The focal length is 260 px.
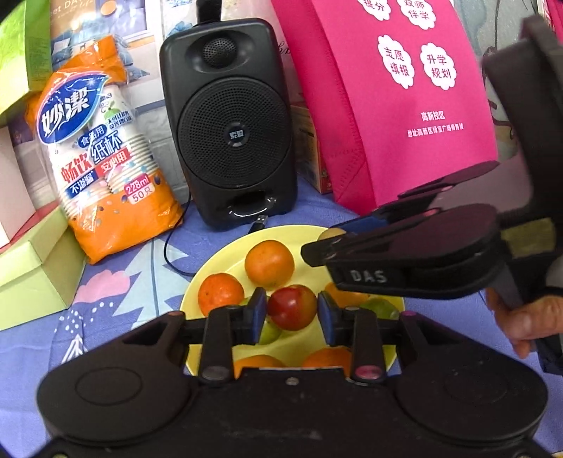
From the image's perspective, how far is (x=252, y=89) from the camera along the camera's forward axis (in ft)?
0.750

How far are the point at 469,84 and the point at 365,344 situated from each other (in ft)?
1.378

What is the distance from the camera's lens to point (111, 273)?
25.9cm

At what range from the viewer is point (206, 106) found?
0.224m

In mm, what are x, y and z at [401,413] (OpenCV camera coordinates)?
(24, 39, 43)

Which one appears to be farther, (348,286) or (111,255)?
(111,255)

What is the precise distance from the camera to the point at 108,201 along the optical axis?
251mm

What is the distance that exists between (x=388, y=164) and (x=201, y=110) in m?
0.192

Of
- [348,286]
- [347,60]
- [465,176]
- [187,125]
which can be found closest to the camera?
[348,286]

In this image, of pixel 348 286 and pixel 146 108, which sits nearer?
pixel 348 286

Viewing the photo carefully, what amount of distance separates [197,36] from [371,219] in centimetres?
23.2

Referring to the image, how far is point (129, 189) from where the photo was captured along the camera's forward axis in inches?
10.31

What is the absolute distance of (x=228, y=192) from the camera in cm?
27.8

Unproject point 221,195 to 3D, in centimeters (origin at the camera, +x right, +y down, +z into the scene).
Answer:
(-7.5, -4.1, 27.8)

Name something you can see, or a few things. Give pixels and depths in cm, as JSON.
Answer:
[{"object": "red fruit", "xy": [292, 307], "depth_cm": 13.9}, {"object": "yellow plate", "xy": [218, 262], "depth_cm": 24.7}]

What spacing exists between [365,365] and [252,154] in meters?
0.240

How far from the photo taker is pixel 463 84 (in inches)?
11.10

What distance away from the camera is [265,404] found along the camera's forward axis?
48mm
